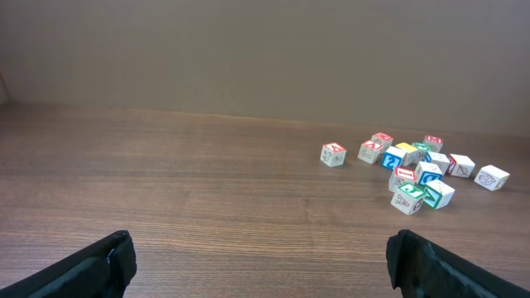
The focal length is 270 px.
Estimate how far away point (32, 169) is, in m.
0.39
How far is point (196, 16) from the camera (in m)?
0.52
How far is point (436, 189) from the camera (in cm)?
38.5
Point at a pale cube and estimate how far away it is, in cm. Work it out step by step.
Location: (460, 168)
Edges: (458, 176), (462, 156)
Span in pixels = √((462 − 458)² + (176 − 156)²) = 20 px
True span ≈ 3.7 cm
Depth = focal length × true span ÷ span in pixels = 270 × 3.7 ÷ 20 = 50.0 cm
